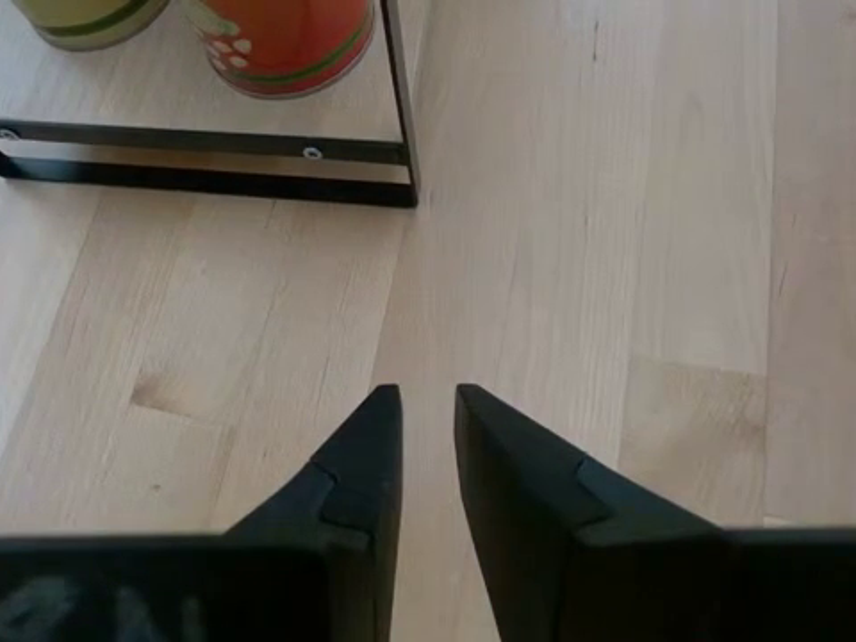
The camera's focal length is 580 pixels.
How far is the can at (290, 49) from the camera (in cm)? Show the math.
Actual size ~ 5.6 cm
Endpoints: (205, 49), (364, 49)
Size in the image = 364 - 205 = 159 px
Depth = focal length * actual size / size in the image = 580 * 5.6 / 159 = 20.4 cm
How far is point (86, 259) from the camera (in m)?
0.25
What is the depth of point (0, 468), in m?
0.23
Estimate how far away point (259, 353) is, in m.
0.23
